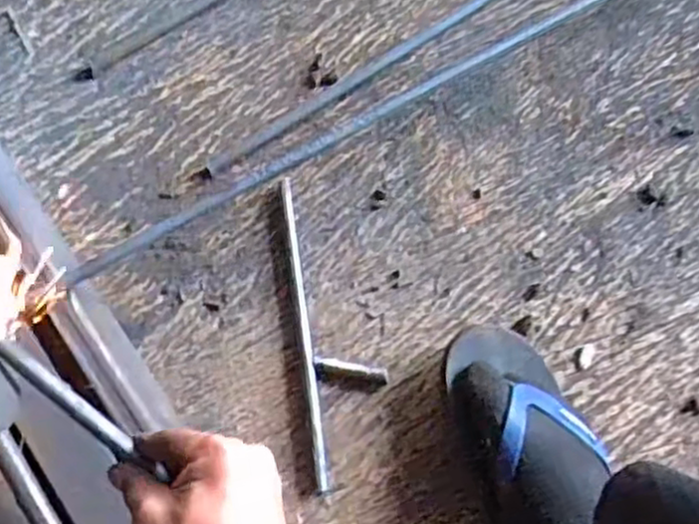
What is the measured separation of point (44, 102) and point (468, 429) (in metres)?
0.50

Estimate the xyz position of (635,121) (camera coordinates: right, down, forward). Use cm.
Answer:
(27.3, -13.5, 68.7)

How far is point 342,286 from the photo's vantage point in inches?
25.28

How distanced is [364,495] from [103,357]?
0.777 feet

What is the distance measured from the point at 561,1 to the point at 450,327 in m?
0.35

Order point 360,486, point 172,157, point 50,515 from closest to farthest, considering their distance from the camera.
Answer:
point 50,515 < point 360,486 < point 172,157

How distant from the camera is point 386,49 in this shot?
0.71m

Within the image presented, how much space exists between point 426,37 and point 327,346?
322mm

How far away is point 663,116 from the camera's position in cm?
68.7

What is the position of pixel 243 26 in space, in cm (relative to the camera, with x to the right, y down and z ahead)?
(-10.6, -23.6, 72.0)

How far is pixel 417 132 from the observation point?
2.251 ft

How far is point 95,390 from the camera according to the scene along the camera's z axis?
54.4cm

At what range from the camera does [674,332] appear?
24.82 inches

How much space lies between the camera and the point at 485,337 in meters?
0.59

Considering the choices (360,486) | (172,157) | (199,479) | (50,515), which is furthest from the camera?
(172,157)

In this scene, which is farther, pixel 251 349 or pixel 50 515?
pixel 251 349

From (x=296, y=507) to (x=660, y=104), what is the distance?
50.1 centimetres

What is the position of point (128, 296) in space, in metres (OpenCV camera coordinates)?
(-0.196, 0.031, 0.640)

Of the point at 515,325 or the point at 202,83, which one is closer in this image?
the point at 515,325

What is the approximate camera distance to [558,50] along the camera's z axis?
2.318 ft

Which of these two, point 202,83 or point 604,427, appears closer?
point 604,427

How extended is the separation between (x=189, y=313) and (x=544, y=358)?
312mm

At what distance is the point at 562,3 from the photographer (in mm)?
723
